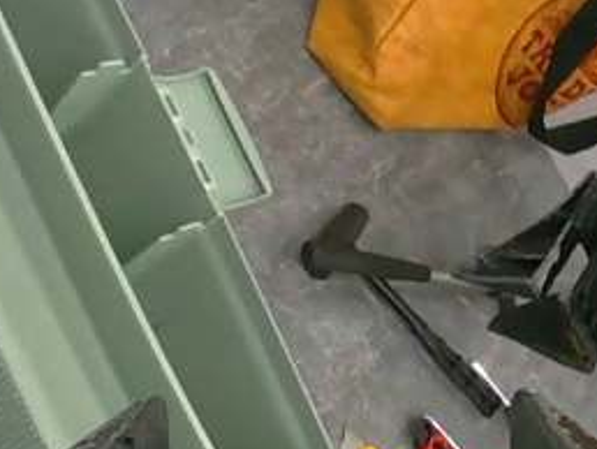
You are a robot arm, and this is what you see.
depth diff the point at <524, 56> - the point at <345, 225>	12.3 cm
the point at <473, 128> depth beyond the point at <251, 304>	39.3 cm
camera range to the point at <581, 26>	78.6 cm
distance from camera to the point at <216, 427>	52.9 cm
